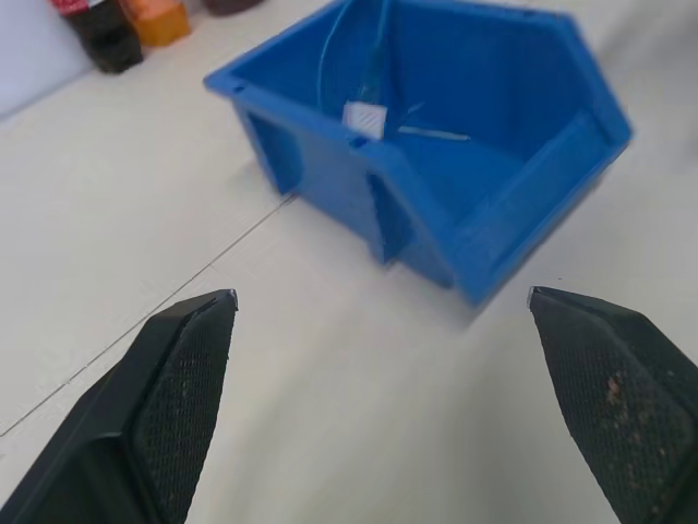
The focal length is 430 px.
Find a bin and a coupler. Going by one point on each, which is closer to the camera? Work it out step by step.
Bin: pixel (513, 209), depth ≈ 18.1 cm
Coupler: pixel (362, 116), depth ≈ 25.5 cm
Depths: 18.1 < 25.5
Answer: bin
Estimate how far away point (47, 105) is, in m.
0.482
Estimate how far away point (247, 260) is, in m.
0.259
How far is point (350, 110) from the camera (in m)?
0.257
